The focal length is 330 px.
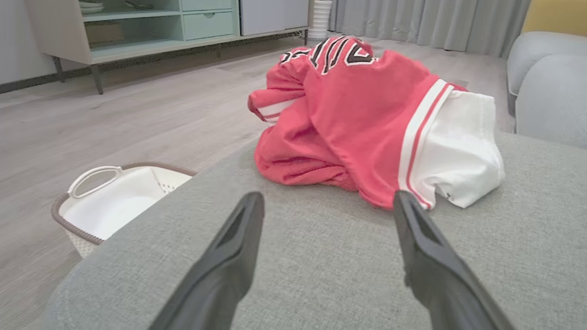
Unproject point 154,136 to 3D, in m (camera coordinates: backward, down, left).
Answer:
(-1.259, -0.103, 0.505)

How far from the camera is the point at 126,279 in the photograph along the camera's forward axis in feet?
0.759

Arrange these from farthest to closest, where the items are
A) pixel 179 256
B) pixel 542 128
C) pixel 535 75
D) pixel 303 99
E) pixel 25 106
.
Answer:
pixel 25 106 → pixel 535 75 → pixel 542 128 → pixel 303 99 → pixel 179 256

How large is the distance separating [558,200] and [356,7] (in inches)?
153.88

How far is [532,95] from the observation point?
1.064 metres

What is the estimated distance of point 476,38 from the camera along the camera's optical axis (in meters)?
3.191

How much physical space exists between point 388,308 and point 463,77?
248.5cm

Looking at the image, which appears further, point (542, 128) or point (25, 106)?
point (25, 106)

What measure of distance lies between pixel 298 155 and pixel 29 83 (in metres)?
1.937

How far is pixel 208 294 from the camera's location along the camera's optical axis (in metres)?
0.071

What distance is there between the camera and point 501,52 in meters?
3.116

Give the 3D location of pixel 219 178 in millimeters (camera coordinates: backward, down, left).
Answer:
(-328, 13, 71)

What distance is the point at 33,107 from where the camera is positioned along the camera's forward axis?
4.938 feet

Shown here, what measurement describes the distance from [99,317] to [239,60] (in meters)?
2.352

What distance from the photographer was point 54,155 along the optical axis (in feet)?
3.702

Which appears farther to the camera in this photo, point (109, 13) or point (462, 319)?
point (109, 13)

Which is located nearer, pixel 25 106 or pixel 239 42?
pixel 25 106

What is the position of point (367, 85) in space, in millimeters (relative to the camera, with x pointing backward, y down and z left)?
(-285, -70, -65)

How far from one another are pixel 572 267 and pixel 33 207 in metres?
1.102

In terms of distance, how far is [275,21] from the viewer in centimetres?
253.7

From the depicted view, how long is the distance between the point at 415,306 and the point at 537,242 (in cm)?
11.6

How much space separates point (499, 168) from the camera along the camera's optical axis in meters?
0.276

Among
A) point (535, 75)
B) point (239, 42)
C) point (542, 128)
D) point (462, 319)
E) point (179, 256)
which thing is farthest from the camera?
point (239, 42)
